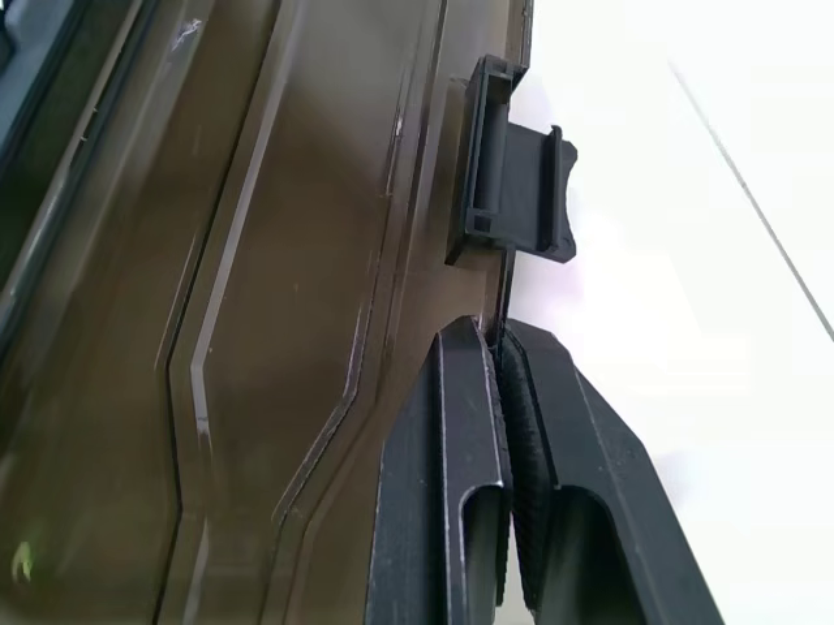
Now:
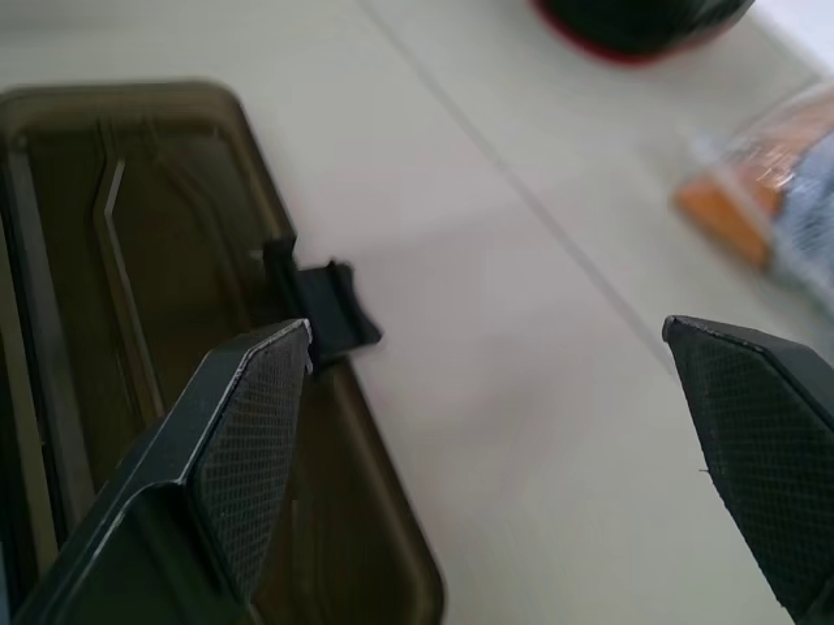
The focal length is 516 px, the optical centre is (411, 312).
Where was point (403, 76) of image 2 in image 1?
out of view
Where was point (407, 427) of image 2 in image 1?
hidden
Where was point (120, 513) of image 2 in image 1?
on the gripper
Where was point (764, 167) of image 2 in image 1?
out of view
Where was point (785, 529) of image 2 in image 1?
on the gripper
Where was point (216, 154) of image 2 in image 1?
out of view
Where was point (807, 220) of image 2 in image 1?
out of view
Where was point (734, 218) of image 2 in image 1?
out of view
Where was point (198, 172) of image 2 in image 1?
out of view
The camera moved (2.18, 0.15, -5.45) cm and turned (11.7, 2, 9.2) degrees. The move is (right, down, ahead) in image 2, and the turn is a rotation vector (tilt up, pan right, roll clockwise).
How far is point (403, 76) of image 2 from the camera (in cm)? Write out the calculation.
Same point in image 1: out of view, so can't triangulate
Depth by eye ≈ 28.2 cm
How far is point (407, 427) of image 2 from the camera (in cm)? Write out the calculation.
Same point in image 1: hidden, so can't triangulate
Depth by eye ≈ 17.5 cm
